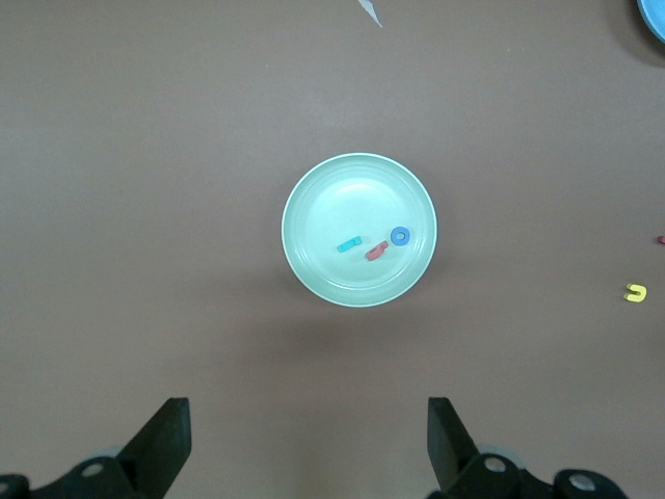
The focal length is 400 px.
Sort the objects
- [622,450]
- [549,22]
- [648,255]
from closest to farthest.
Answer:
[549,22] < [648,255] < [622,450]

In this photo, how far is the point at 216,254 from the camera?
54.4 cm

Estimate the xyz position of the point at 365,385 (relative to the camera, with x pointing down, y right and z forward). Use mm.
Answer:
(188, 42, 577)

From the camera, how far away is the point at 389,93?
507mm

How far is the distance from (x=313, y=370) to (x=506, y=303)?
0.286 m

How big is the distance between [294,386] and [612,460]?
1.606ft

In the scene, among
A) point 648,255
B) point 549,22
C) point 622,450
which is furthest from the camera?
point 622,450

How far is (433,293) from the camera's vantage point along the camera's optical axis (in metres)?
0.553

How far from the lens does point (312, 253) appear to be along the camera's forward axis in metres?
0.534

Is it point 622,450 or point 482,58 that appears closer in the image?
point 482,58

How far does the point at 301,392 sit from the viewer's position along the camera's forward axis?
57.9 cm

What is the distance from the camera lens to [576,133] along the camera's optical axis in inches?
20.30

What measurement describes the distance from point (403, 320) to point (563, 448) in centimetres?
31.8

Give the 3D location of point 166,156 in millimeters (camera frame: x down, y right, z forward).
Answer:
(-127, -219, 520)

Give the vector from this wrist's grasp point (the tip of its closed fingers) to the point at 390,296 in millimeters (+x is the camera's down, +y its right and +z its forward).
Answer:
(-7, 81, 362)

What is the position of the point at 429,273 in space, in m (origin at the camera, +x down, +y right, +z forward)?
(0.027, 0.128, 0.549)

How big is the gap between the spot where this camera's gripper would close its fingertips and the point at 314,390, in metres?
0.436

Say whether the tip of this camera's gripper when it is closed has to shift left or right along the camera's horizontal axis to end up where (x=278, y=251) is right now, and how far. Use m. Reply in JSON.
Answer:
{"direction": "left", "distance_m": 0.066}

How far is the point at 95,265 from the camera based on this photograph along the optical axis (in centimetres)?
54.6

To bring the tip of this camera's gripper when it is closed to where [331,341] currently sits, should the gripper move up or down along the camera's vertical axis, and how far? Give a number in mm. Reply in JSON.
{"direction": "down", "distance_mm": 60}

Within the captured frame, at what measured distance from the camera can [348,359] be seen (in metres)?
0.570

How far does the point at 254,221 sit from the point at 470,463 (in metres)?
0.462

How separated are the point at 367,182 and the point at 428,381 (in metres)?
0.295

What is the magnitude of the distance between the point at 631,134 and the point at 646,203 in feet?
0.308

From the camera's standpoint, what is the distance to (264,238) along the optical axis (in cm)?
54.0

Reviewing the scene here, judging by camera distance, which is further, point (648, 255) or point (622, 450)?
point (622, 450)

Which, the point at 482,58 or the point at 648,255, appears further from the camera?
the point at 648,255
